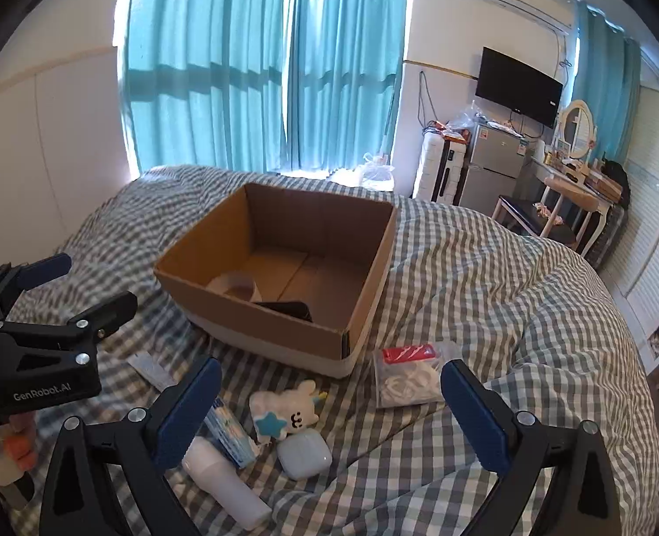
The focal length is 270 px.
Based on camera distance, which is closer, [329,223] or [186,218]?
[329,223]

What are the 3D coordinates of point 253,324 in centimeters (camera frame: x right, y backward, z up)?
(-6.5, -22.1, -4.8)

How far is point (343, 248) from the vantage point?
378 millimetres

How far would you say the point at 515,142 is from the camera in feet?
4.484

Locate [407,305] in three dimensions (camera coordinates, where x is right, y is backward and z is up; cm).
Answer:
(10.0, -33.6, -4.8)

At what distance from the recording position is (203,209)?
523mm

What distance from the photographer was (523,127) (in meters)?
1.516

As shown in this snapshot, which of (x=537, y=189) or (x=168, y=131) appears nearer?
(x=168, y=131)

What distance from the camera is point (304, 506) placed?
0.484 feet

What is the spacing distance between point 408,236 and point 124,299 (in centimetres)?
40.8

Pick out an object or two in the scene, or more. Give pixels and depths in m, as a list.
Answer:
- red label [409, 353]: 0.240 m
- white case [304, 454]: 0.206 m
- tape roll [234, 283]: 0.355 m
- blue-white pack [230, 432]: 0.190 m
- open cardboard box [263, 316]: 0.208 m
- plush unicorn [287, 415]: 0.216 m

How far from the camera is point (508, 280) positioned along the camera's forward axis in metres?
0.392

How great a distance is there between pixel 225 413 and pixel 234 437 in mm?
23

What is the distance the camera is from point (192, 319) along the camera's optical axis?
11.11 inches

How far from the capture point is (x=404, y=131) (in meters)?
1.895

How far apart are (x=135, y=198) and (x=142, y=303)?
299 millimetres

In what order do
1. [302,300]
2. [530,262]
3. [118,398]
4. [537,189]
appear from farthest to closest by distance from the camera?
[537,189], [530,262], [302,300], [118,398]

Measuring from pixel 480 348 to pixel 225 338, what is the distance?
28.9 centimetres
